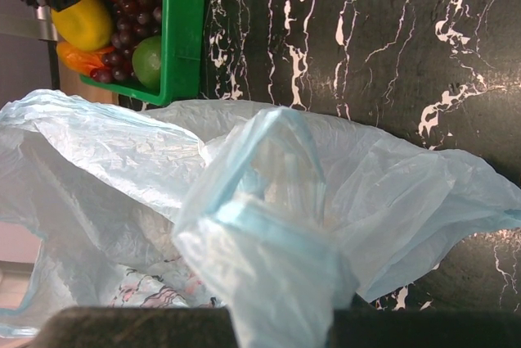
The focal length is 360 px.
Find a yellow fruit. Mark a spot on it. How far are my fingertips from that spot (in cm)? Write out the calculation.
Where the fingertips would meet: at (301, 245), depth: about 14.9 cm
Yellow fruit: at (82, 20), depth: about 46.1 cm
Ahead = object depth - fingertip depth = 46.1 - 14.9 = 31.2 cm
Right of the fingertips: about -29.2 cm
Down from the fingertips: about -25.5 cm
Distance = sqrt(ahead^2 + right^2 + down^2) = sqrt(31.2^2 + (-29.2)^2 + (-25.5)^2) = 49.8 cm
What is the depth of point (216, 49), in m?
0.456
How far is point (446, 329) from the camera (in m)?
0.033
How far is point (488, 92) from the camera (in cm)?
27.9
